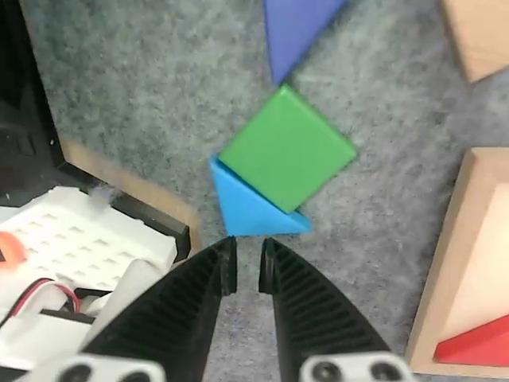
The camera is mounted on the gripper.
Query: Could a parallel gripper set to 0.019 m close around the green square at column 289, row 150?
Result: no
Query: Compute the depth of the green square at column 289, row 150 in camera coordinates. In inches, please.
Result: approx. 5.0 in
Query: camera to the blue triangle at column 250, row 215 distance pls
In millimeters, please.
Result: approx. 142 mm
